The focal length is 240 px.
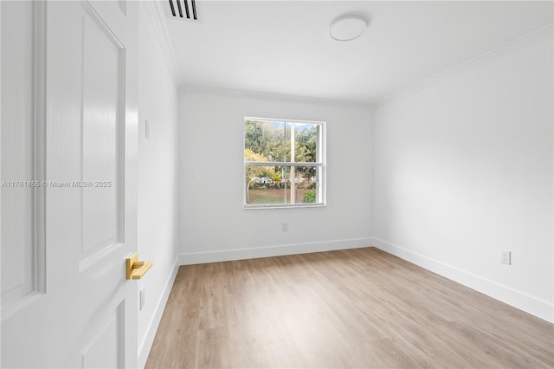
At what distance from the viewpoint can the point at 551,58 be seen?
1.93 metres

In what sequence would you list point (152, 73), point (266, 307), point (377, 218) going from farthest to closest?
1. point (377, 218)
2. point (266, 307)
3. point (152, 73)

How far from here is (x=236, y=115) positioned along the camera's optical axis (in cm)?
332

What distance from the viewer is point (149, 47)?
1.66 meters

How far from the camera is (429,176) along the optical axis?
300 centimetres

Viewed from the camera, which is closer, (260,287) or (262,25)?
(262,25)

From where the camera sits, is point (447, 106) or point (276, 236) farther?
point (276, 236)

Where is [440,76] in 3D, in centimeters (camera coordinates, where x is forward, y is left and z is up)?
(278, -193, 127)

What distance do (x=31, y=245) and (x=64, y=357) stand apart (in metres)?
0.25

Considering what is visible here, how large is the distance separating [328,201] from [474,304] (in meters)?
2.05

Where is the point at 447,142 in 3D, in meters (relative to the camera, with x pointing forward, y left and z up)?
(2.77, -2.00, 0.49)

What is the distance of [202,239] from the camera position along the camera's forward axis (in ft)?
10.5

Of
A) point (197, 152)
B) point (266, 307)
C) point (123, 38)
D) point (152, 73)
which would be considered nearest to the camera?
point (123, 38)

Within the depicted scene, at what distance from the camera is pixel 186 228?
10.3ft

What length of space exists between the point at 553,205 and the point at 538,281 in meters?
0.66

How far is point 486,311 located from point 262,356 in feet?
6.55

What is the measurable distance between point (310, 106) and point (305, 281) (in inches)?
98.9

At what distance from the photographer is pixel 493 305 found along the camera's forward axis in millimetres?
2164

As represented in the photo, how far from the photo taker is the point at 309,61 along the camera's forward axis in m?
2.47

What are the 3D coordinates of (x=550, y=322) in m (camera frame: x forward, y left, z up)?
(1.90, -2.21, -1.12)

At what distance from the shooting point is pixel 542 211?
6.57ft

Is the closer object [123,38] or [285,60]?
[123,38]

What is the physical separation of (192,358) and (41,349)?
55.4 inches
